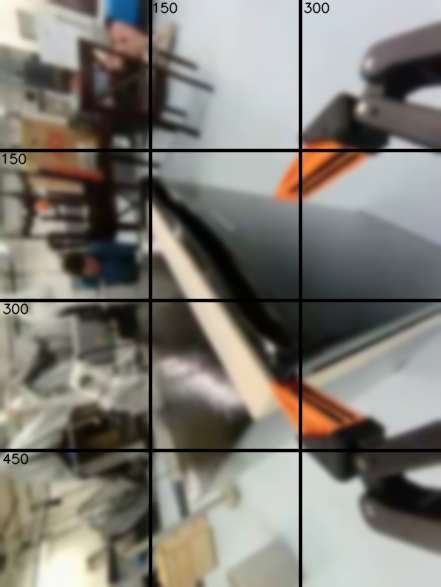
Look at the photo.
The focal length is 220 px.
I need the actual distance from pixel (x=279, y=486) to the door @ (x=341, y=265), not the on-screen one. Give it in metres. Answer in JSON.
{"value_m": 1.77}

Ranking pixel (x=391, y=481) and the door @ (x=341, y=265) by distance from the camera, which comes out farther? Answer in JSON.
{"value": "door @ (x=341, y=265)"}

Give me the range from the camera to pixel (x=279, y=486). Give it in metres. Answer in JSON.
{"value_m": 1.43}

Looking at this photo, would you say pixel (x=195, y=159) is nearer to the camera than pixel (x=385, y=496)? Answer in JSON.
{"value": false}

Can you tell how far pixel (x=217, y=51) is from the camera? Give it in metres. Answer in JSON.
{"value_m": 1.59}

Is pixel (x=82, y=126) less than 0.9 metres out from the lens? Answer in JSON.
{"value": false}

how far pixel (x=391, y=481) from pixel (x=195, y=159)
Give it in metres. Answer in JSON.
{"value_m": 2.36}

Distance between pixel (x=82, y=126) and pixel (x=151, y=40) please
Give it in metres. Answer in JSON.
{"value_m": 1.19}

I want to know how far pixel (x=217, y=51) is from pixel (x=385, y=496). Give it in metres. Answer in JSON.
{"value_m": 2.36}

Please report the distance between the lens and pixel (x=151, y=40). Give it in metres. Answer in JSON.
{"value_m": 2.21}

